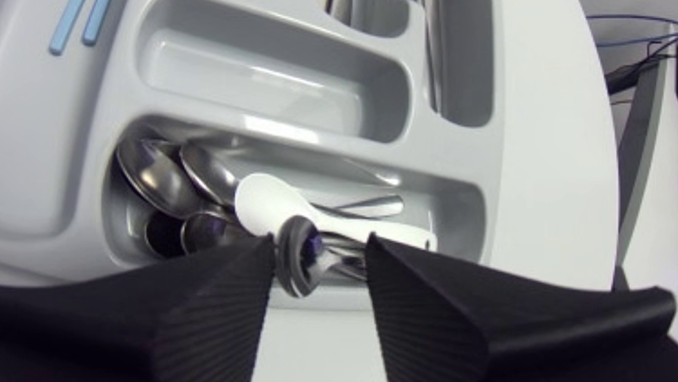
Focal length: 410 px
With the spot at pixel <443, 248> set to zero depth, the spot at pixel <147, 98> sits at -10 centimetres.
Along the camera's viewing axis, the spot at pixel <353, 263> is 19 centimetres out.
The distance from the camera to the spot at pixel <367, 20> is 22 centimetres.
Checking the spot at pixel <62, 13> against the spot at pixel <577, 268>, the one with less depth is the spot at pixel <62, 13>.
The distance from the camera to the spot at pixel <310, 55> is 19 centimetres.
